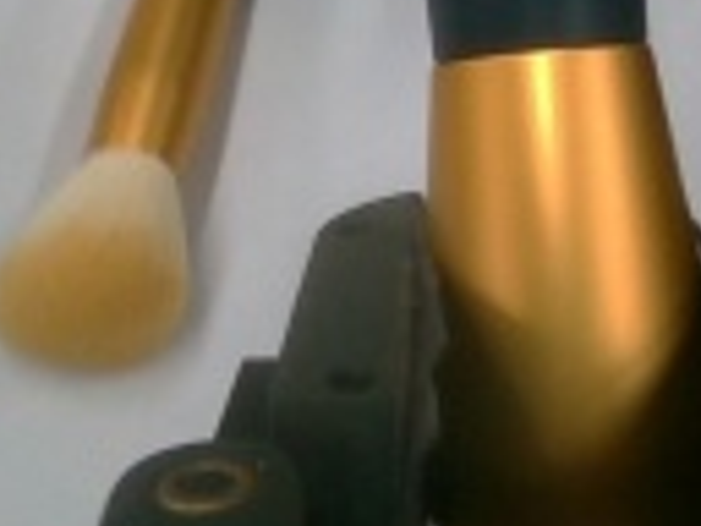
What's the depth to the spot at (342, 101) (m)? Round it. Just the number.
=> 0.23
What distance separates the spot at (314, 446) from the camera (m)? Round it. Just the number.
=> 0.06
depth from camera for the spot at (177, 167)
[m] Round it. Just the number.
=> 0.20
